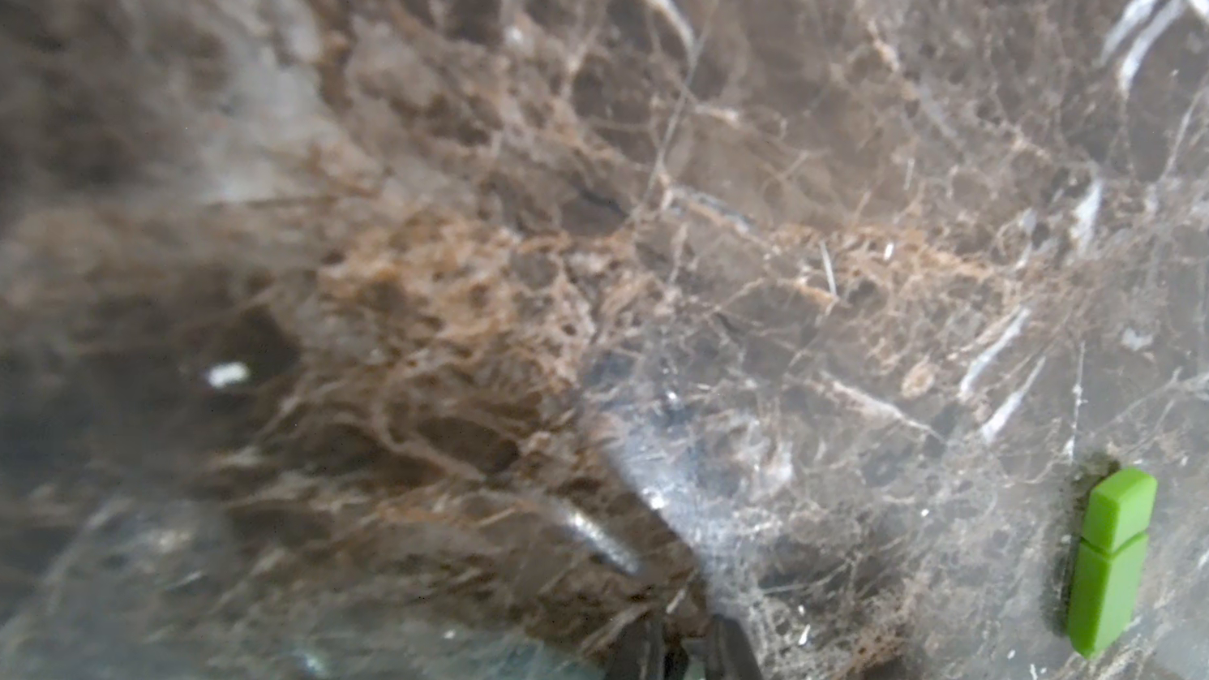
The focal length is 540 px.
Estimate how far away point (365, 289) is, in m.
0.06
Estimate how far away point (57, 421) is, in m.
0.06
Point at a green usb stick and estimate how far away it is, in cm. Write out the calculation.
Pixel: (1111, 553)
Opposite edges: (1090, 658), (1127, 468)
Size in pixels = √((1127 − 1090)² + (658 − 468)²) = 194 px
Actual size ≈ 6.0 cm
Depth = focal length × actual size / size in pixels = 540 × 6.0 / 194 = 16.7 cm
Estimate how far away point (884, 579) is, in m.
0.12
